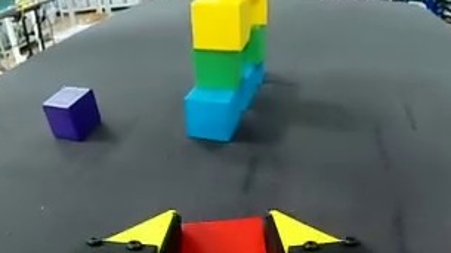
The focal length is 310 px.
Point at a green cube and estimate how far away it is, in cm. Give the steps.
Pixel: (216, 67)
Opposite edges: (196, 68), (242, 71)
Apparent span = sqrt((242 - 196)^2 + (71 - 68)^2) = 46 px
Real span: about 3.0 cm
Depth = focal length * real span / apparent span = 310 * 3.0 / 46 = 20.2 cm
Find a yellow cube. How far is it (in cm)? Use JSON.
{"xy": [219, 15], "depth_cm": 17.8}
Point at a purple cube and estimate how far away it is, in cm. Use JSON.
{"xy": [71, 111], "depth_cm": 20.1}
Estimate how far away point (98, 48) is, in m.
0.416
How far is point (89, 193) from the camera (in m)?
0.165
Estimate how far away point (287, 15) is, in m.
0.507
